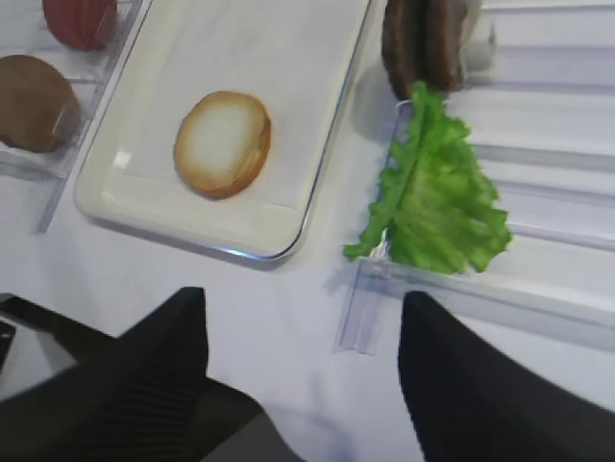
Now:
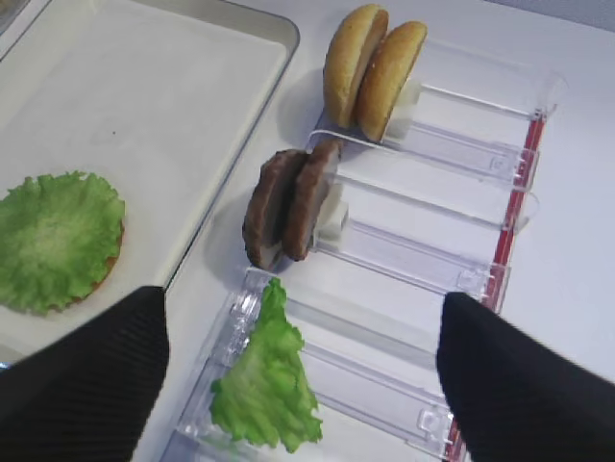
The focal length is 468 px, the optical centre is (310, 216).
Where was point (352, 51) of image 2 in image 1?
out of view
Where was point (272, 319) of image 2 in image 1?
[431, 128]
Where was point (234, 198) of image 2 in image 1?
[372, 65]
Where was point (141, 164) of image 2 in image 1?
[277, 59]
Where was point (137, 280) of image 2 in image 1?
[297, 160]
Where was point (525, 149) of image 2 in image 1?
out of view
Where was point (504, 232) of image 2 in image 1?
out of view
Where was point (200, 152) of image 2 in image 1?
[328, 31]
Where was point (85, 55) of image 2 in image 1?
out of view
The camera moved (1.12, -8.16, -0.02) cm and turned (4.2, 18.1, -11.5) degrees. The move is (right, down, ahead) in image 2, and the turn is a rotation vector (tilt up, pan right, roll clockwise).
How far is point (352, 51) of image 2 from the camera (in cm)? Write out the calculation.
Same point in image 1: out of view, so can't triangulate
Depth ≈ 32.7 cm
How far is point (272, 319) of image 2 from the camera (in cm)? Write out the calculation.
Same point in image 1: (431, 128)
Lens distortion: small
Corrected for the turn = (431, 128) rotated by (-4.2, -18.1, 11.5) degrees = (292, 176)
Disparity in y = 176 − 319 = -143 px
Pixels from centre = 176 − 216 = -40 px
Depth = (focal length × move down − pixels from centre × move ahead) / disparity = (468 × (-8.16) − (-40) × (-0.02)) / (-143) = (-3818.88 − 0.8) / (-143) = -3819.68 / (-143) = 26.7 cm
